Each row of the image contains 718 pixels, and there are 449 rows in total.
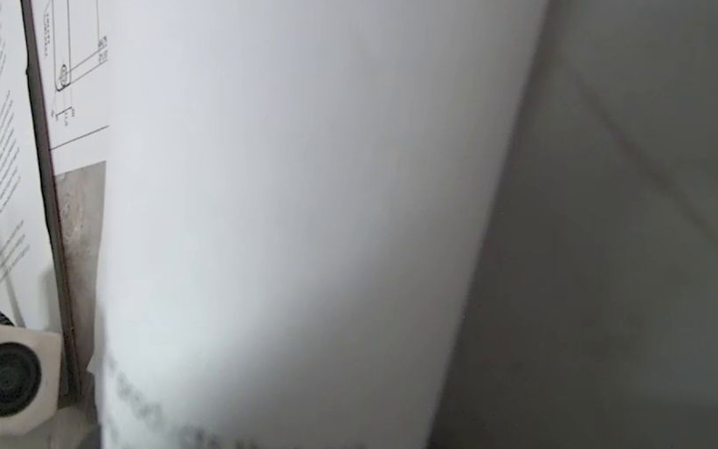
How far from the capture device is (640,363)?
3.09 inches

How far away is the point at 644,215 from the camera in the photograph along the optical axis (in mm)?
75

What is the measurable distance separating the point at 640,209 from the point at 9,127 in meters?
0.287

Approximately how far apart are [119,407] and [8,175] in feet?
0.861

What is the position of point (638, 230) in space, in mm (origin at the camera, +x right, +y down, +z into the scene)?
(31, 0, 76)

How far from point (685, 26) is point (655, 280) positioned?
0.027 meters

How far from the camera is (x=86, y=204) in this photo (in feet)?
0.659

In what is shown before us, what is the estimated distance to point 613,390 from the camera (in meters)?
0.081

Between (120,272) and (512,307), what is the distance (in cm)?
5.4

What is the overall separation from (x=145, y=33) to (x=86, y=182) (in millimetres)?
167

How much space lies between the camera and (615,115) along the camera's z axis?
0.076 meters

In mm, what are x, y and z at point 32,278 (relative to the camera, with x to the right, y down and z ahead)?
(-148, 23, 251)

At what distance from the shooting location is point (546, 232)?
0.084m

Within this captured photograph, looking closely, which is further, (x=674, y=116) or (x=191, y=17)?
(x=674, y=116)

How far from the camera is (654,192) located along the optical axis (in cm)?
7.4

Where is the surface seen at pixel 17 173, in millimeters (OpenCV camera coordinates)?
(-166, -22, 262)

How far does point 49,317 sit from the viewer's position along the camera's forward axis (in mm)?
233

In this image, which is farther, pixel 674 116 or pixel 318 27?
pixel 674 116

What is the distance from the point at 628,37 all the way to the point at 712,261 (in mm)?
24

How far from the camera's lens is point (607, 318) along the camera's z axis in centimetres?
8.0
